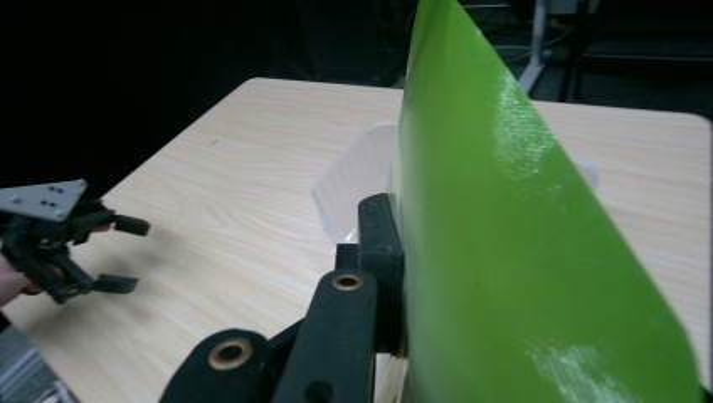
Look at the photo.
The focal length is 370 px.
> depth of the surface at [251, 193]
Report lengths in millimeters. A rough figure will do. Don't use digits.
Five hundred forty millimetres.
> By how much does the camera's distance to the surface at [520, 78] exceed its distance to the surface at [148, 350] (millimeters)? A rough figure will do. Don't use digits.
One thousand one hundred eighty-five millimetres.
> What's the camera's distance to the surface at [258, 126] (millimeters)? A rough figure will do. Don't use digits.
Six hundred seventy-two millimetres.
> Which one's further back, the surface at [195, 291] or the surface at [152, 373]?
The surface at [195, 291].
> Estimate how far from the lens the surface at [703, 200] is. Report lengths in millimeters. A rough figure will do. Don't use digits.
Three hundred fifty-nine millimetres.
> Give the 3D distance separating the surface at [520, 78] and the surface at [251, 193]. Report lengths in millimeters. A rough figure will do. Don't use digits.
One thousand four hundred fifty-five millimetres.
> Estimate the distance that separates the surface at [148, 350] and the surface at [152, 373]. Report lengths in millimeters. A rough figure will do. Don't use digits.
Thirty-one millimetres.
